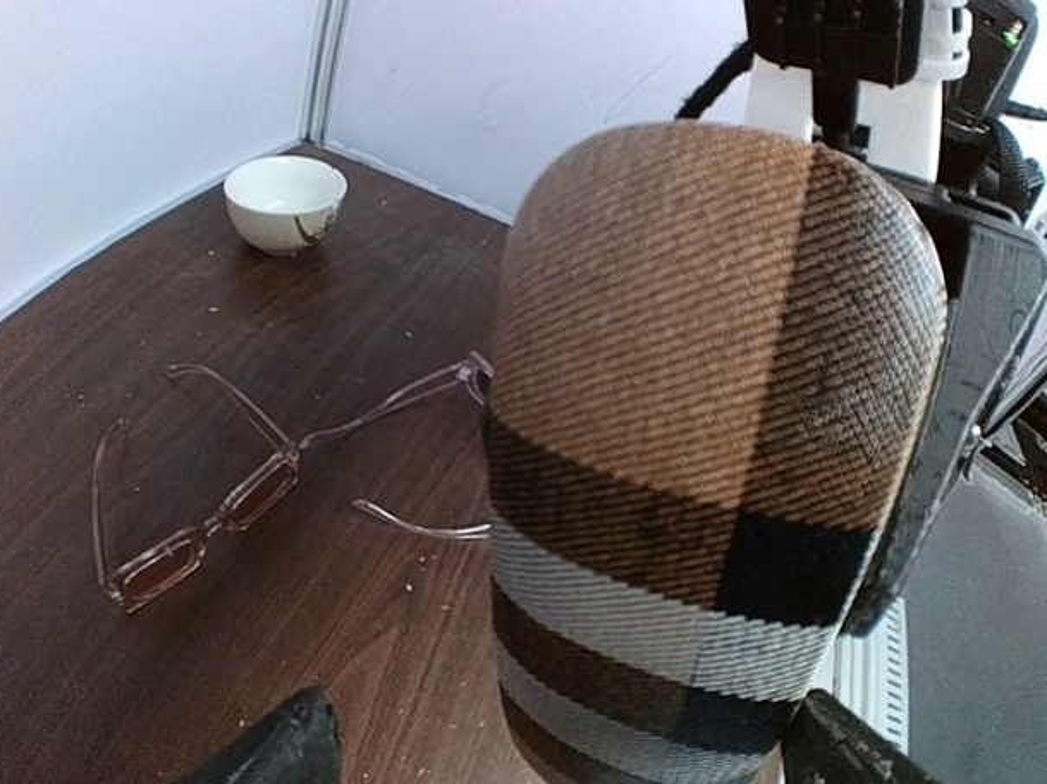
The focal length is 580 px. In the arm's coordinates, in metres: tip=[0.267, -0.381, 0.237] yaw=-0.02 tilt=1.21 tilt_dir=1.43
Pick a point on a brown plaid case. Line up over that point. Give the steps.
Brown plaid case: pixel (722, 308)
Going straight down, the gripper lands at: (550, 736)
Gap right in the image: about -0.005 m, after correcting for the viewing angle (in raw pixels, the point is right of the landing spot)
Gap up in the image: about 0.026 m
Image right, in the arm's axes = (cos(yaw), sin(yaw)) = (cos(-0.02), sin(-0.02)) = (1.000, -0.020)
Image up, in the arm's axes = (-sin(yaw), cos(yaw)) = (0.020, 1.000)
Move = gap right * image right + gap up * image up = -0.005 * (1.000, -0.020) + 0.026 * (0.020, 1.000) = (-0.004, 0.026) m
Target = tip + move = (0.267, -0.381) + (-0.004, 0.026) = (0.263, -0.355) m
Distance to move = sqrt((-0.004)^2 + 0.026^2) = 0.026 m
Lined up to begin with (within 0.02 m)? 0.026 >= 0.02, so no
